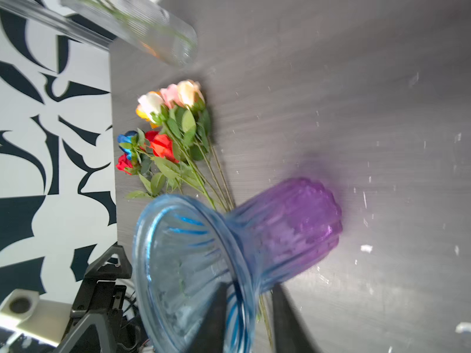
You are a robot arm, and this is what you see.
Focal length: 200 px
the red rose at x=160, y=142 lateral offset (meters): left: 0.18
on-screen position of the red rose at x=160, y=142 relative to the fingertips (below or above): above
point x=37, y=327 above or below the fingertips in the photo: below
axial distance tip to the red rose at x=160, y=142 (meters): 0.34
